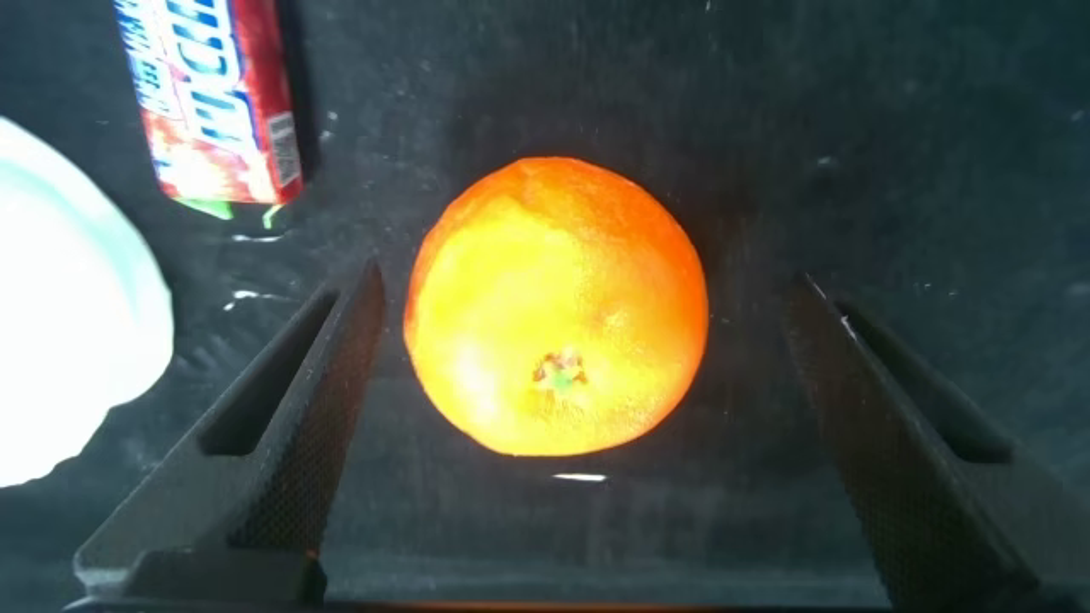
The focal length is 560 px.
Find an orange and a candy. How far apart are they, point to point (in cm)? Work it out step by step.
Orange: at (557, 307), depth ≈ 11.2 cm
Candy: at (208, 94), depth ≈ 12.1 cm
Gap in the image plane ≈ 9.0 cm
Depth gap = 12.1 − 11.2 = 0.9 cm
Straight-line distance = √(gap in the image plane² + depth gap²) = √(9.0² + 0.9²) = 9.0 cm
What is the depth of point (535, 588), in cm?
24.5
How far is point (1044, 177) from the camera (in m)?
0.15
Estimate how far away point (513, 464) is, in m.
0.21
